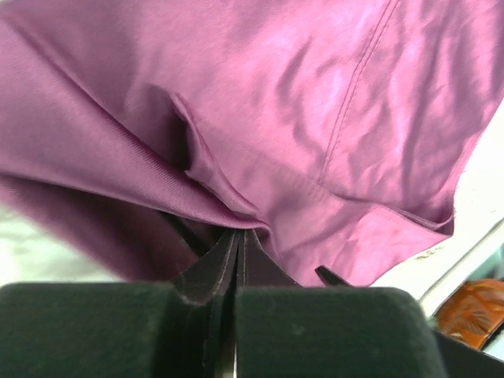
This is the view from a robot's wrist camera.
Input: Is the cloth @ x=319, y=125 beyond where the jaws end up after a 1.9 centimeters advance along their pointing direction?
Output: yes
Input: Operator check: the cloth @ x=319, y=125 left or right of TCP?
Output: right
